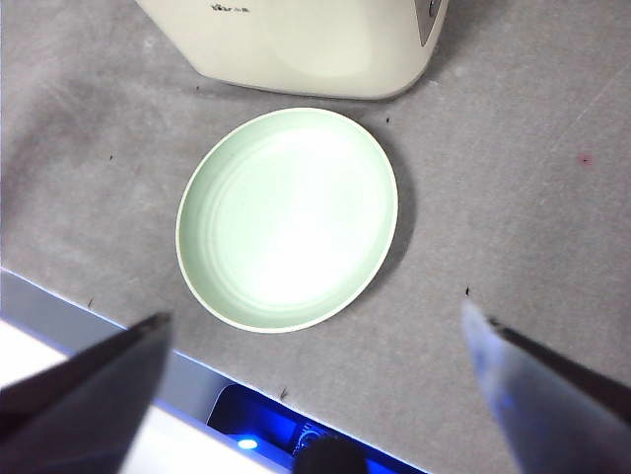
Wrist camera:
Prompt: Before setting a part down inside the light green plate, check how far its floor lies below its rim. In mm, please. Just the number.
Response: 22

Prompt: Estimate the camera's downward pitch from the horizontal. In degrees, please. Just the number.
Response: 65

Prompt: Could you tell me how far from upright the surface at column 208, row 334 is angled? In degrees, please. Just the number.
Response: 90

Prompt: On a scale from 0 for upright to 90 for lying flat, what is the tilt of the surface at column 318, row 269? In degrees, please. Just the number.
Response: 89

